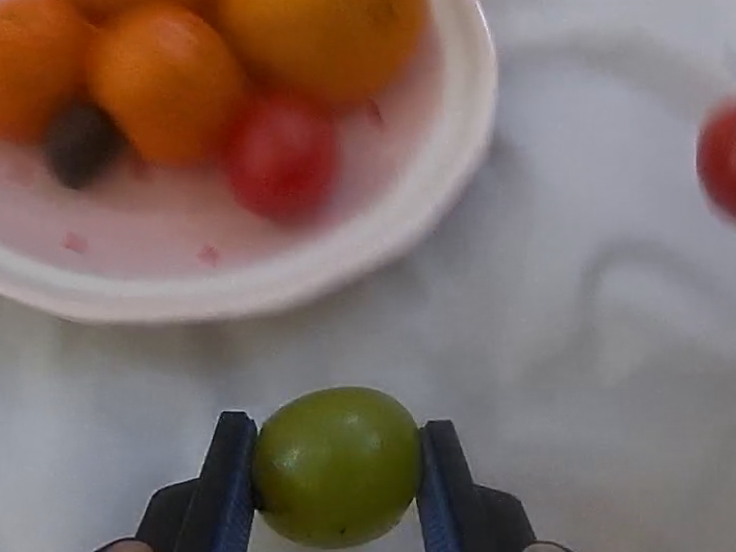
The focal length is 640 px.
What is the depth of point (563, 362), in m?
0.171
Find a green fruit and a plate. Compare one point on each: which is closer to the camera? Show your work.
Green fruit: at (338, 459), depth: about 11.1 cm
Plate: at (147, 247), depth: about 16.5 cm
Compare the depths: 11.1 < 16.5
Closer to the camera: green fruit
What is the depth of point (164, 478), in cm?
14.3
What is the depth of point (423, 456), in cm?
11.4
